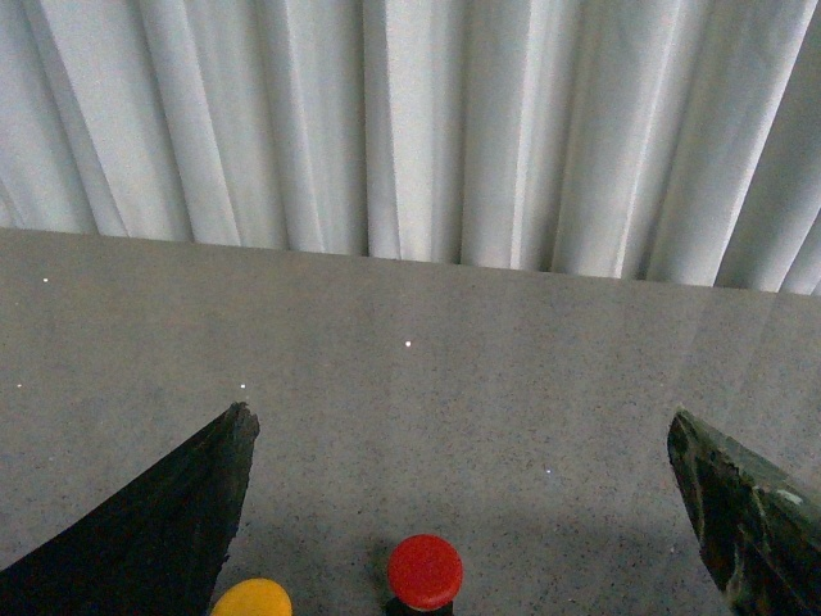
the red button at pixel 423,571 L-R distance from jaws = left by 0.2 cm
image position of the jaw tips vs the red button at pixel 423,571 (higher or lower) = higher
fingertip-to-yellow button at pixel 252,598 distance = 19.9 cm
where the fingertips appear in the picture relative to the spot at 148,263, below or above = below
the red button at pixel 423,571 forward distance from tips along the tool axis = 7.6 cm
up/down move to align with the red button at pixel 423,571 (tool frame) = down by 16.4 cm
